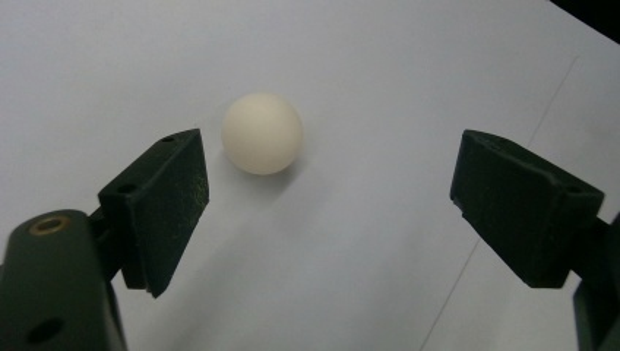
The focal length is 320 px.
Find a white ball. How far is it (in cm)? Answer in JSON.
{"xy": [261, 127], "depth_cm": 14.1}
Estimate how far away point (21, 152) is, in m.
0.149
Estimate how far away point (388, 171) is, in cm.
18.8
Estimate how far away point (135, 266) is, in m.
0.072
